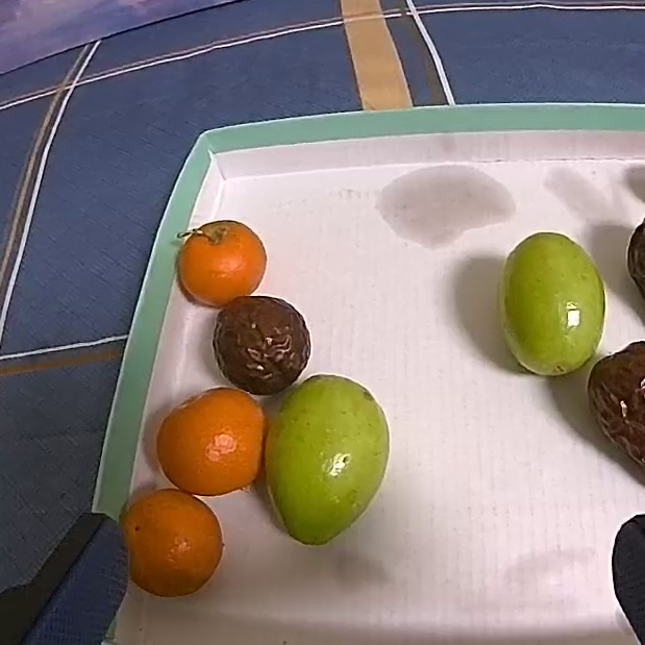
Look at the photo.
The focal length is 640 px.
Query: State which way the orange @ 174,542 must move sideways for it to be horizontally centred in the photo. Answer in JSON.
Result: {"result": "right"}
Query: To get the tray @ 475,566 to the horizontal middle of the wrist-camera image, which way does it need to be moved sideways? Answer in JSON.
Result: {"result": "left"}
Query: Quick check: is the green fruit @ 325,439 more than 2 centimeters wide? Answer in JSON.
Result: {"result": true}
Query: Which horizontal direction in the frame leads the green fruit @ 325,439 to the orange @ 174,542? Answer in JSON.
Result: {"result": "left"}
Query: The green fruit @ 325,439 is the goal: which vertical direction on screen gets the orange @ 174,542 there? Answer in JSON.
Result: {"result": "up"}
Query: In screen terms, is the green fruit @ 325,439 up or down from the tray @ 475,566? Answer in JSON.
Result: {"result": "up"}
